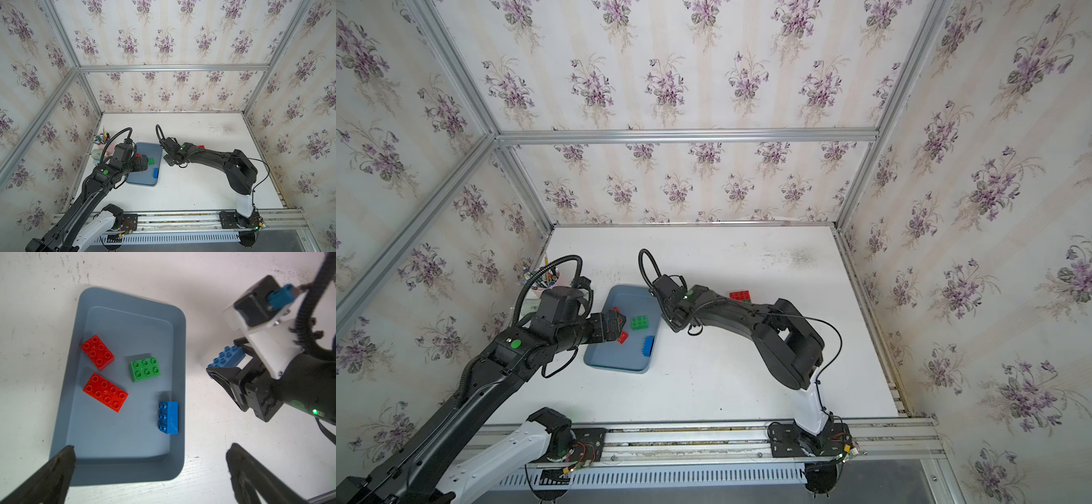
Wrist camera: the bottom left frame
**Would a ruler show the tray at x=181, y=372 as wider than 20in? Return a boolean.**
false

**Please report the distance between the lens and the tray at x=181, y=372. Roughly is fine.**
Roughly 28cm from the viewpoint.

